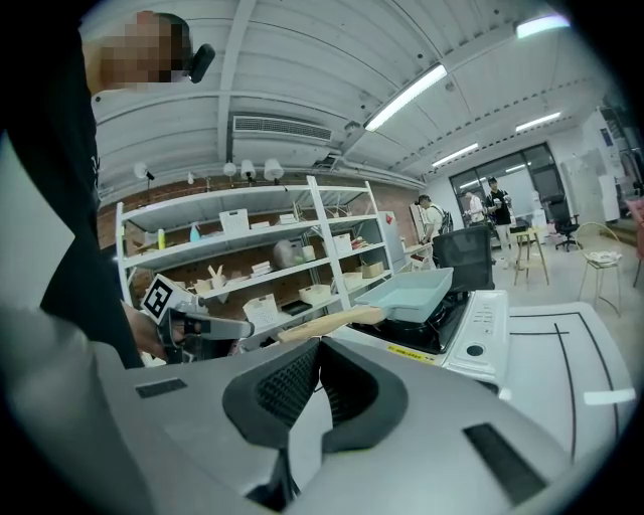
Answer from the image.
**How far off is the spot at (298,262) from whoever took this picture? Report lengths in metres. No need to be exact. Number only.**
1.5

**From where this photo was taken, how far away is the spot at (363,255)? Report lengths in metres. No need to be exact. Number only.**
2.6

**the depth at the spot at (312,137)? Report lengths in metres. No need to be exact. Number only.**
1.6

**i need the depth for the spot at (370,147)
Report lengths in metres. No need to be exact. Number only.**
2.6

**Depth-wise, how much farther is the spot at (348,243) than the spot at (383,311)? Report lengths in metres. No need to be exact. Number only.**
1.6

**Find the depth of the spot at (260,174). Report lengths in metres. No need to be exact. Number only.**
2.0

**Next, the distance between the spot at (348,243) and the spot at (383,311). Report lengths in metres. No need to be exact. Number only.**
1.6

